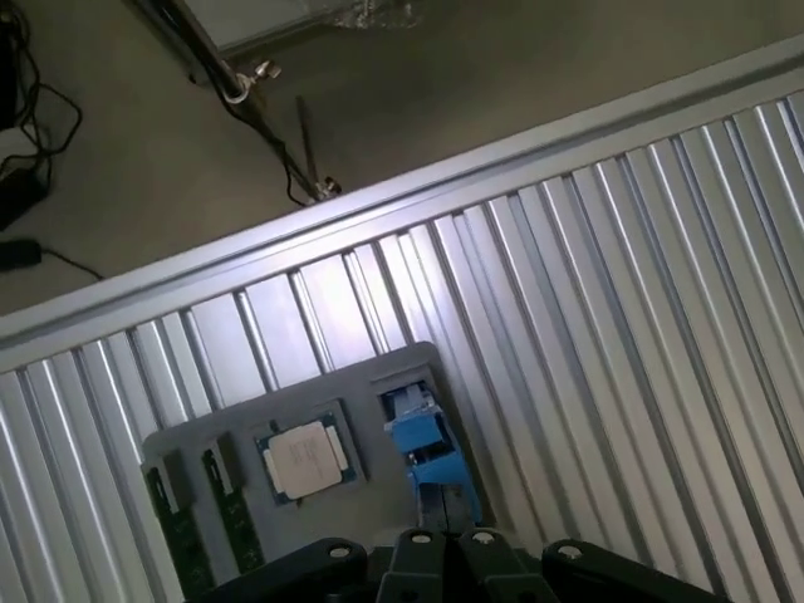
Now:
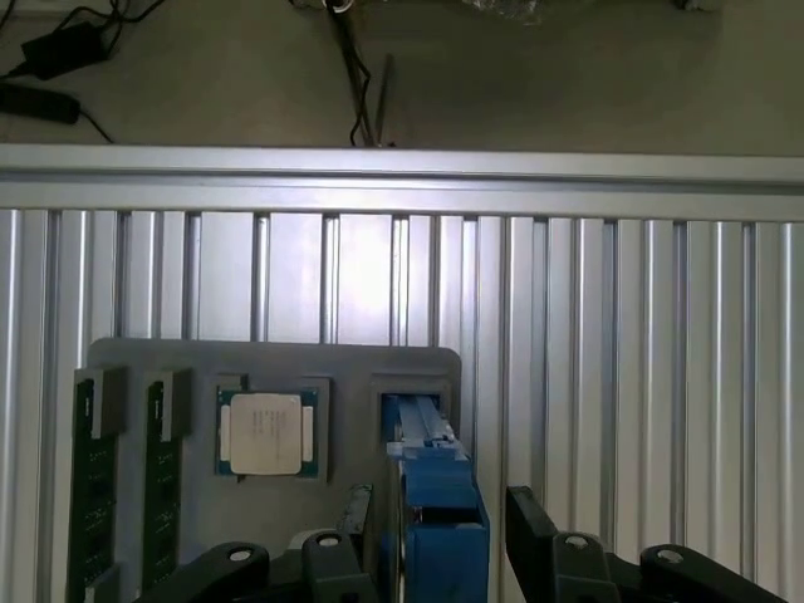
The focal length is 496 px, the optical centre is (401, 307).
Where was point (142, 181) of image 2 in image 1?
[136, 300]
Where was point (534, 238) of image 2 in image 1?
[458, 230]
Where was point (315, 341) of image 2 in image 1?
[317, 374]
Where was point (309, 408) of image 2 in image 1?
[331, 428]
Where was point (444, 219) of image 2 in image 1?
[381, 241]
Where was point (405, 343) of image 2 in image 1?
[388, 349]
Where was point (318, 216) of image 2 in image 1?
[283, 276]
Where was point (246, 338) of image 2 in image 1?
[263, 392]
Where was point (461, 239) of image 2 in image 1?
[401, 252]
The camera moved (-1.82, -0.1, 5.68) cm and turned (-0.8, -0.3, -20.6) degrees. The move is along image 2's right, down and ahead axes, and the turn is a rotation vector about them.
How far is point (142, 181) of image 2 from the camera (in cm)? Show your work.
Same point in image 1: (136, 300)
Lens distortion: small
Corrected for the turn = (136, 300) rotated by (0.8, 0.3, 20.6) degrees = (159, 201)
Shift in y = 201 - 181 = 20 px
Pixels from centre = 201 - 307 = -106 px
Depth = (focal length * move down - pixels from centre * move ahead) / shift = (496 * (-0.1) - (-106) * 5.68) / 20 = (-49.6 - (-602.08)) / 20 = 552.48 / 20 = 27.6 cm
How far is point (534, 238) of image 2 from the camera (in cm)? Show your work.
Same point in image 1: (458, 230)
Lens distortion: small
Corrected for the turn = (458, 230) rotated by (0.8, 0.3, 20.6) degrees = (485, 249)
Shift in x = 485 - 534 = -49 px
Pixels from centre = 485 - 401 = 84 px
Depth = (focal length * move right - pixels from centre * move ahead) / shift = (496 * (-1.82) - 84 * 5.68) / (-49) = (-902.72 - 477.12) / (-49) = -1379.84 / (-49) = 28.2 cm
